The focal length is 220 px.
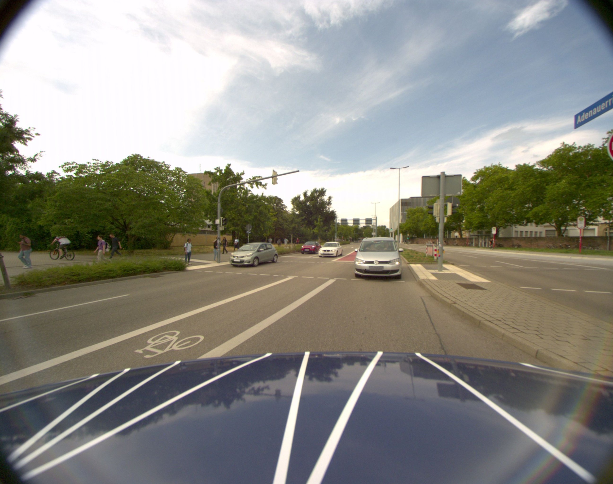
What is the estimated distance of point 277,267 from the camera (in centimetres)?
1371

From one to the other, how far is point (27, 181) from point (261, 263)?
9.77 meters

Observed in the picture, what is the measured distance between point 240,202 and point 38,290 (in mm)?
22627

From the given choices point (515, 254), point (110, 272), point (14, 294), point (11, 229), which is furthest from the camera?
point (515, 254)

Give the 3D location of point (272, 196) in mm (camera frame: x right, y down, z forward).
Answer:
(-5400, -7407, 33139)

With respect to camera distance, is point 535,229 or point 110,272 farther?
point 535,229

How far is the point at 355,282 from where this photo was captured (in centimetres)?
853

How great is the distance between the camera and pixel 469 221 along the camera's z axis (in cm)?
4555

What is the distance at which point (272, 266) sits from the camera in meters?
14.2

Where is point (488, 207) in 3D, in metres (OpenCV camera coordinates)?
(36.72, -7.55, 43.65)

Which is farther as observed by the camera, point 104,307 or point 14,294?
point 14,294

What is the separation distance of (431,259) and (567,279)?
7.23 metres

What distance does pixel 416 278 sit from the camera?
29.6 feet

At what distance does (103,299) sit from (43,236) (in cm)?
2038

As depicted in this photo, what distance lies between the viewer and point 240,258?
42.2ft

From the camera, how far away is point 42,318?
499 centimetres

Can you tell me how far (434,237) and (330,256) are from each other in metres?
64.9

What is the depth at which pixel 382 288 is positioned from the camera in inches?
291

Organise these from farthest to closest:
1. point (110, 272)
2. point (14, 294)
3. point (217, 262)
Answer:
point (217, 262) → point (110, 272) → point (14, 294)

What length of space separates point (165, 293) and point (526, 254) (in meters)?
32.5

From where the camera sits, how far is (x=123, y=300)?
6371 mm

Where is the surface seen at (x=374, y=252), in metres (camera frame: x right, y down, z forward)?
(2.92, 0.35, 9.46)
